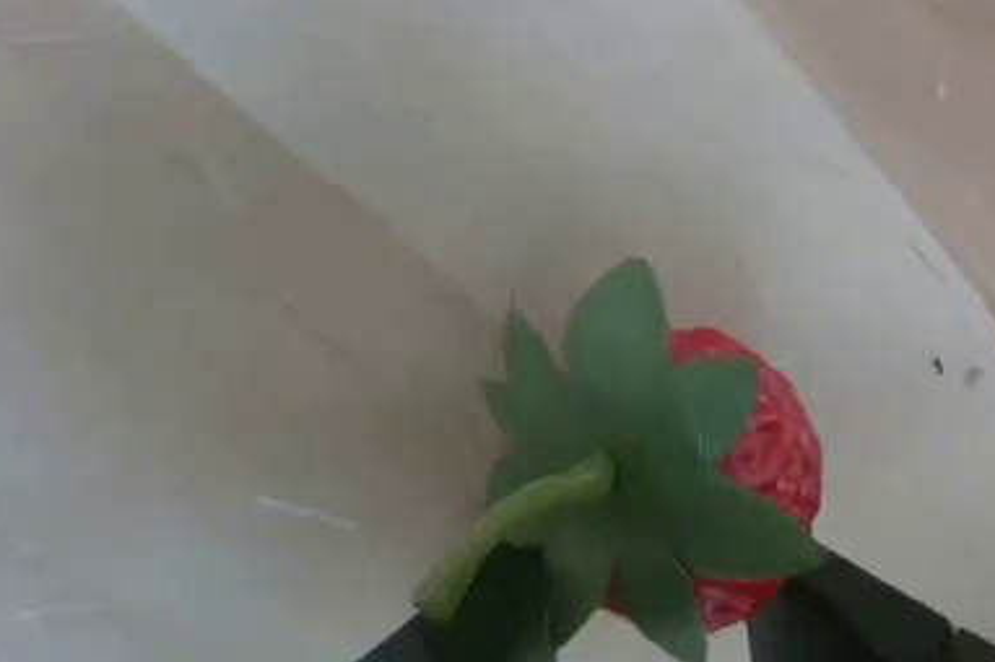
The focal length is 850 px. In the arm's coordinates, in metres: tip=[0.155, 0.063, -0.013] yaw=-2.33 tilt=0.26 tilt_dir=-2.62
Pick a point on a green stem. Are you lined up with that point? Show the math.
Green stem: pixel (572, 489)
Spot straight below the gripper: (655, 553)
Offset right in the image ~ -0.014 m
Offset up in the image ~ 0.021 m
Image right, in the arm's axes = (cos(yaw), sin(yaw)) = (cos(-2.33), sin(-2.33)) = (-0.688, -0.725)
Image up, in the arm's axes = (-sin(yaw), cos(yaw)) = (0.725, -0.688)
Move = offset right * image right + offset up * image up = -0.014 * (-0.688, -0.725) + 0.021 * (0.725, -0.688) = (0.025, -0.004) m
Target = tip + move = (0.155, 0.063) + (0.025, -0.004) = (0.180, 0.059) m
Distance to move = sqrt(0.025**2 + (-0.004)**2) = 0.025 m
Lined up (within 0.02 m)? 0.025 >= 0.02, so no
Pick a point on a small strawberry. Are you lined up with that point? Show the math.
Small strawberry: pixel (658, 476)
Spot straight below the gripper: (655, 553)
Offset right in the image ~ -0.006 m
Offset up in the image ~ 0.023 m
Image right, in the arm's axes = (cos(yaw), sin(yaw)) = (cos(-2.33), sin(-2.33)) = (-0.688, -0.725)
Image up, in the arm's axes = (-sin(yaw), cos(yaw)) = (0.725, -0.688)
Move = offset right * image right + offset up * image up = -0.006 * (-0.688, -0.725) + 0.023 * (0.725, -0.688) = (0.021, -0.011) m
Target = tip + move = (0.155, 0.063) + (0.021, -0.011) = (0.176, 0.052) m
Distance to move = sqrt(0.021**2 + (-0.011)**2) = 0.024 m
Lined up (within 0.02 m)? 0.024 >= 0.02, so no
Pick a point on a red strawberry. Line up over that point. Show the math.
Red strawberry: pixel (772, 463)
Spot straight below the gripper: (655, 553)
Offset right in the image ~ 0.004 m
Offset up in the image ~ 0.023 m
Image right, in the arm's axes = (cos(yaw), sin(yaw)) = (cos(-2.33), sin(-2.33)) = (-0.688, -0.725)
Image up, in the arm's axes = (-sin(yaw), cos(yaw)) = (0.725, -0.688)
Move = offset right * image right + offset up * image up = 0.004 * (-0.688, -0.725) + 0.023 * (0.725, -0.688) = (0.014, -0.019) m
Target = tip + move = (0.155, 0.063) + (0.014, -0.019) = (0.169, 0.044) m
Distance to move = sqrt(0.014**2 + (-0.019)**2) = 0.024 m
Lined up already (within 0.02 m)? 0.024 >= 0.02, so no
